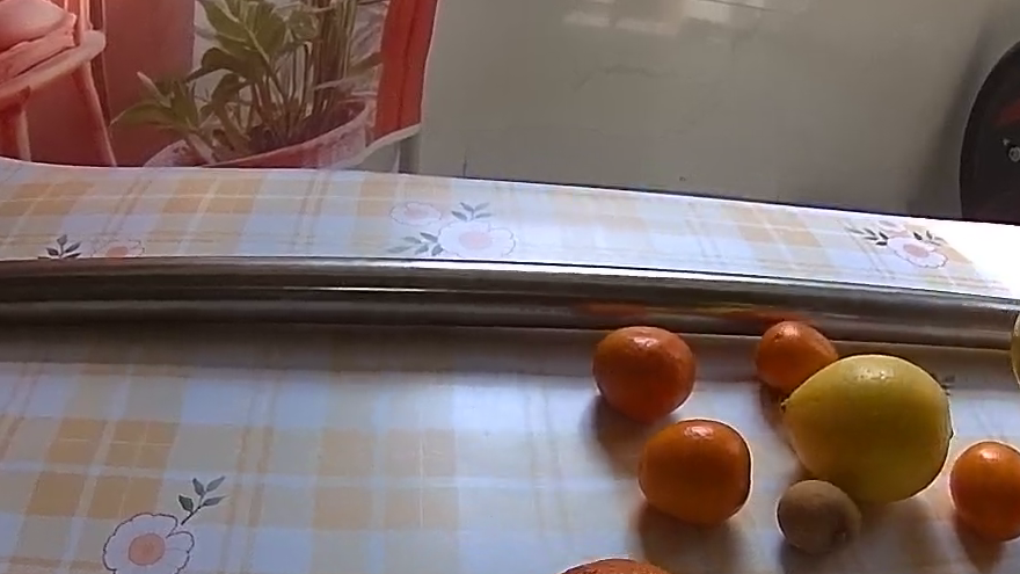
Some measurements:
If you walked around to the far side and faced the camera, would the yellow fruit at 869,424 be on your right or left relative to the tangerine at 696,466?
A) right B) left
B

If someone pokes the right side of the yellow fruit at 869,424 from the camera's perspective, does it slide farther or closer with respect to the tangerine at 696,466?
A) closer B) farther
A

